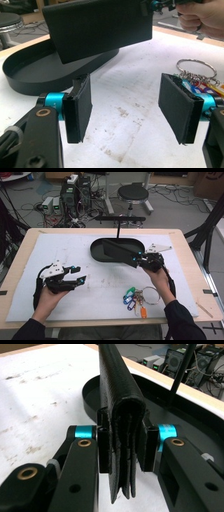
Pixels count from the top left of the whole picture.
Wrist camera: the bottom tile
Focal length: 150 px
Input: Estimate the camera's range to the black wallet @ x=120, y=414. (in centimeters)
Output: 8.9
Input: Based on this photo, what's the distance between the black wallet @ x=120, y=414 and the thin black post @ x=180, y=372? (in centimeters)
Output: 21.8
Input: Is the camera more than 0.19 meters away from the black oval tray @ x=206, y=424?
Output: yep
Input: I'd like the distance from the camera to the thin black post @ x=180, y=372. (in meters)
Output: 0.256
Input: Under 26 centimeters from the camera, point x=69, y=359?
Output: nope
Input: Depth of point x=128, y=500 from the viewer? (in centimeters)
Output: 18.9
